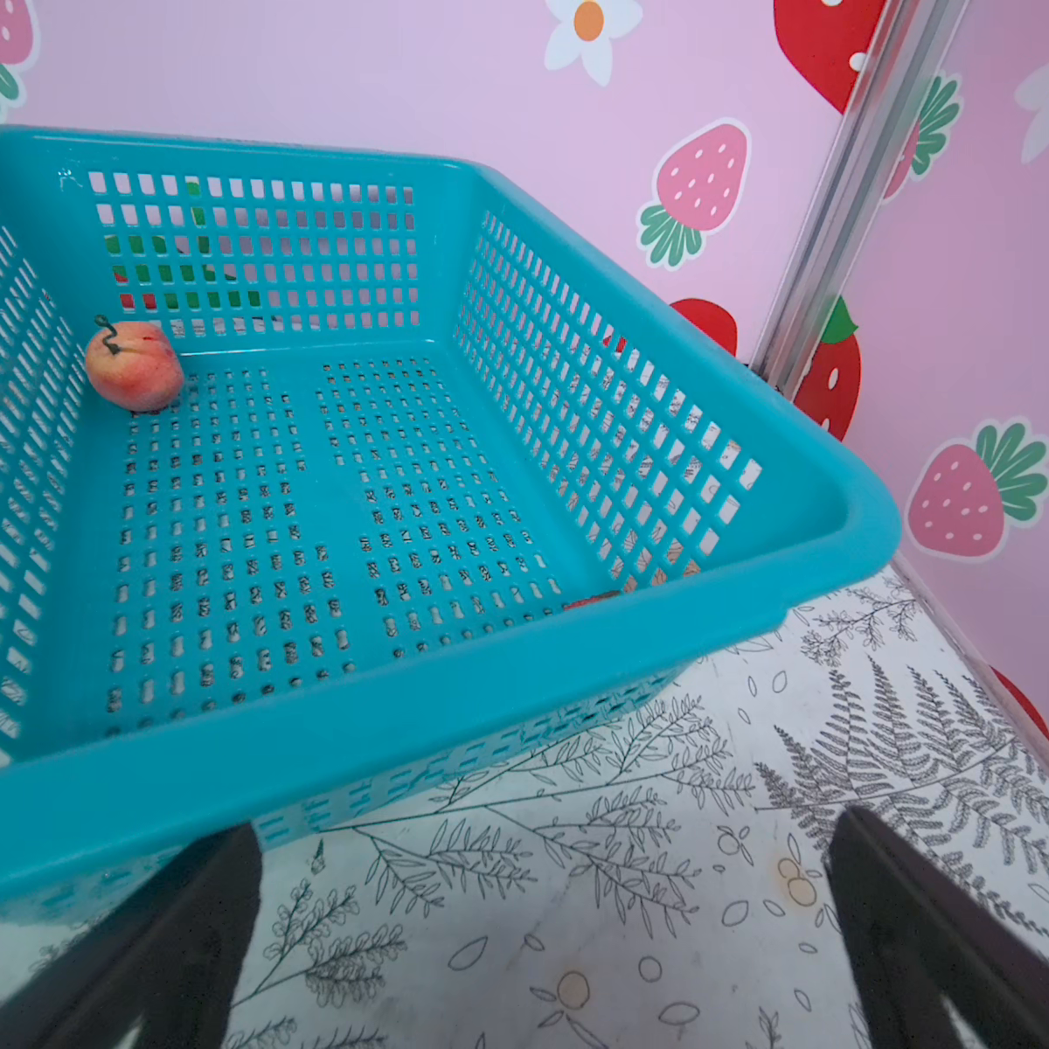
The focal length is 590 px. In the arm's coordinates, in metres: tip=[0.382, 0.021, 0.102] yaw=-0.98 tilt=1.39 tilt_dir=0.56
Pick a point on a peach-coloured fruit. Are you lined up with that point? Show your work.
Peach-coloured fruit: at (133, 365)
Spot straight below the gripper: (487, 1024)
Offset right in the image ~ -0.188 m
Offset up in the image ~ 0.220 m
Image right, in the arm's axes = (cos(yaw), sin(yaw)) = (cos(-0.98), sin(-0.98)) = (0.557, -0.830)
Image up, in the arm's axes = (-sin(yaw), cos(yaw)) = (0.830, 0.557)
Move = offset right * image right + offset up * image up = -0.188 * (0.557, -0.830) + 0.220 * (0.830, 0.557) = (0.078, 0.279) m
New position = tip + move = (0.382, 0.021) + (0.078, 0.279) = (0.460, 0.300) m
Length of the move = sqrt(0.078**2 + 0.279**2) = 0.290 m
Lined up (within 0.02 m)? 0.290 >= 0.02, so no
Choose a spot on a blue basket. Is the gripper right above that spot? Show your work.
Blue basket: at (454, 442)
Spot straight below the gripper: (487, 1024)
Offset right in the image ~ -0.035 m
Offset up in the image ~ 0.230 m
Image right, in the arm's axes = (cos(yaw), sin(yaw)) = (cos(-0.98), sin(-0.98)) = (0.557, -0.830)
Image up, in the arm's axes = (-sin(yaw), cos(yaw)) = (0.830, 0.557)
Move = offset right * image right + offset up * image up = -0.035 * (0.557, -0.830) + 0.230 * (0.830, 0.557) = (0.171, 0.157) m
New position = tip + move = (0.382, 0.021) + (0.171, 0.157) = (0.553, 0.178) m
Length of the move = sqrt(0.171**2 + 0.157**2) = 0.232 m
Lined up (within 0.02 m)? 0.232 >= 0.02, so no
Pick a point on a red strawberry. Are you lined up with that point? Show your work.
Red strawberry: at (984, 486)
Spot straight below the gripper: (487, 1024)
Offset right in the image ~ 0.262 m
Offset up in the image ~ 0.222 m
Image right, in the arm's axes = (cos(yaw), sin(yaw)) = (cos(-0.98), sin(-0.98)) = (0.557, -0.830)
Image up, in the arm's axes = (-sin(yaw), cos(yaw)) = (0.830, 0.557)
Move = offset right * image right + offset up * image up = 0.262 * (0.557, -0.830) + 0.222 * (0.830, 0.557) = (0.330, -0.094) m
New position = tip + move = (0.382, 0.021) + (0.330, -0.094) = (0.712, -0.073) m
Length of the move = sqrt(0.330**2 + (-0.094)**2) = 0.343 m
Lined up (within 0.02 m)? 0.343 >= 0.02, so no
